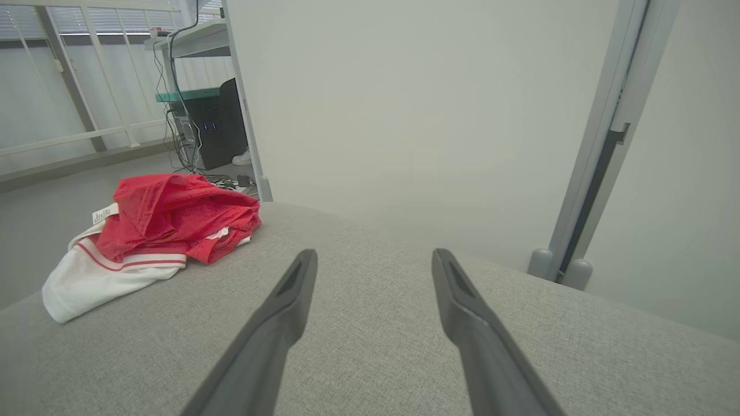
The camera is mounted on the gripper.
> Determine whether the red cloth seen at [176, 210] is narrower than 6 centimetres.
Nope
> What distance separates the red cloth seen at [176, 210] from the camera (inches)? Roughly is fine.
14
